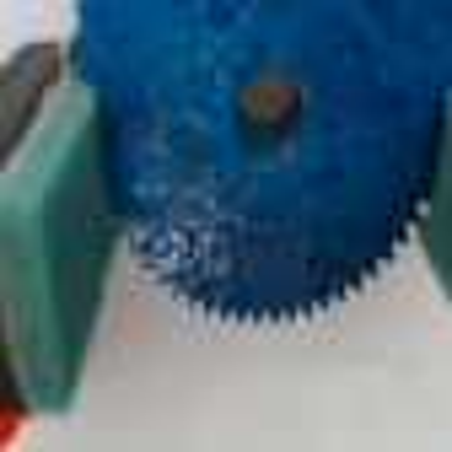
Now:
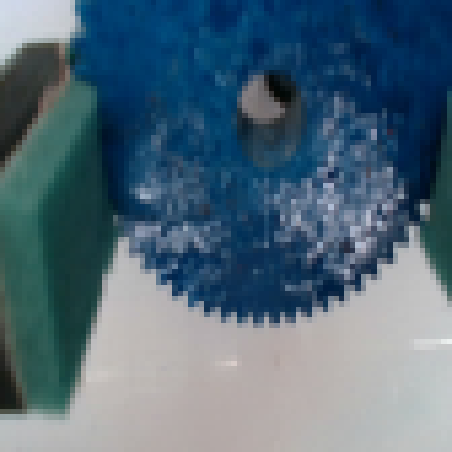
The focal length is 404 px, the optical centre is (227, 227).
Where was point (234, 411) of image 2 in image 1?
out of view
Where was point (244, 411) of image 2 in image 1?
out of view
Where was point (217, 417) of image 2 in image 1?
out of view
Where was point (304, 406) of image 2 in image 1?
out of view
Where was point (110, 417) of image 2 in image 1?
out of view
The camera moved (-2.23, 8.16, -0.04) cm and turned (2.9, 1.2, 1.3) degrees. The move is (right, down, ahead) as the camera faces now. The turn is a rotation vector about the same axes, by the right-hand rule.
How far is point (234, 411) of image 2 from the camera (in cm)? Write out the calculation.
Match in image 1: out of view, so can't triangulate
Depth by eye: about 37.5 cm
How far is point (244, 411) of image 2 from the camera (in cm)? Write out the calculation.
Match in image 1: out of view, so can't triangulate
Depth by eye: about 37.5 cm
